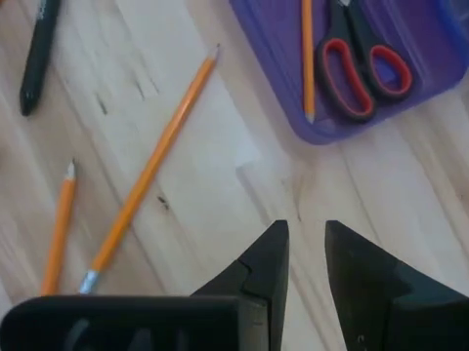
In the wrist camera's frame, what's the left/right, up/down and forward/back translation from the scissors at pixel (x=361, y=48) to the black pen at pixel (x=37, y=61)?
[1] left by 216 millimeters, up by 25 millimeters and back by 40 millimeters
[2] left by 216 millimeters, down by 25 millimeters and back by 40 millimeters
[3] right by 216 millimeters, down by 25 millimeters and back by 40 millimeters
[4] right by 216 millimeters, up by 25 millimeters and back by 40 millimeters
[2]
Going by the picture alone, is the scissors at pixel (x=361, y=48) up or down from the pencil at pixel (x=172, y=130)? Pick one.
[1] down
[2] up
[2]
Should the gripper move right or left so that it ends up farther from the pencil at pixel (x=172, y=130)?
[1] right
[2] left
[1]
